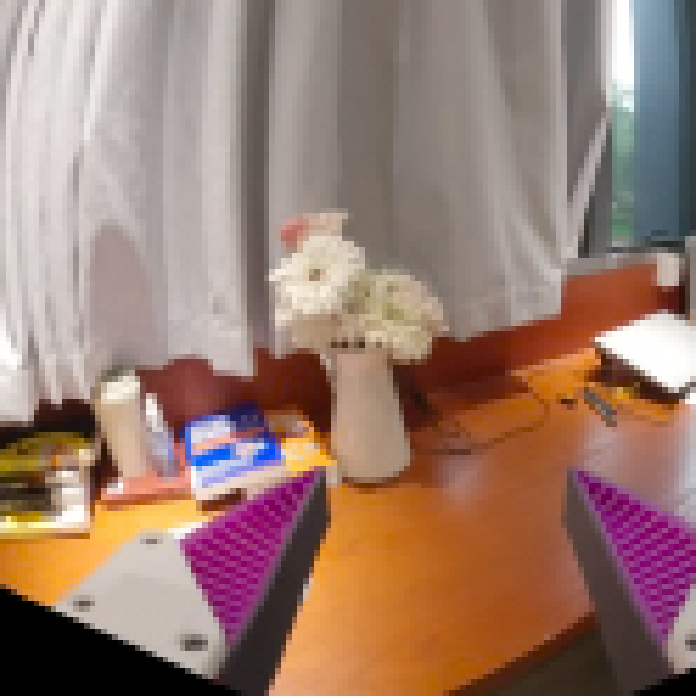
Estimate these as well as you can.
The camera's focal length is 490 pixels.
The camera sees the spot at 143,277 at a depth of 26.5 inches.
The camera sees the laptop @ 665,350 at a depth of 36.7 inches.
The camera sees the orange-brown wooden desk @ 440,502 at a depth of 26.7 inches.
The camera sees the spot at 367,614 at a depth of 19.6 inches.
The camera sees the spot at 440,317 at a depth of 25.9 inches.
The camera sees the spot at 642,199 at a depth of 48.7 inches.
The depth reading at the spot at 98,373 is 25.5 inches.
